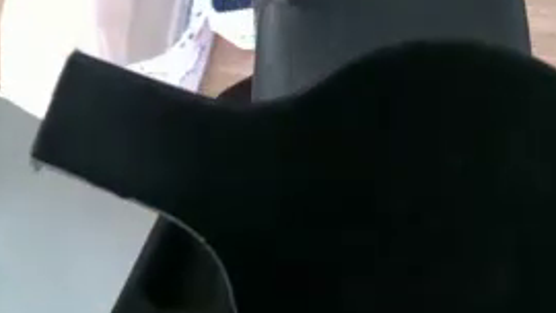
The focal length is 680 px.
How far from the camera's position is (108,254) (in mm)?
1673

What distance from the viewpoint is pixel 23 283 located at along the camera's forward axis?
5.976ft

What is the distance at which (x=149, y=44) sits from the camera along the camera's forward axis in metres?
0.67

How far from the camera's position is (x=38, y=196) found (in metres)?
1.86

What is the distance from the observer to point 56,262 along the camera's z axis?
176.7 cm

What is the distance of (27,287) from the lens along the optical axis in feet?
5.95

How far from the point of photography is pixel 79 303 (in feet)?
5.56

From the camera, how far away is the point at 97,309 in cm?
165.3
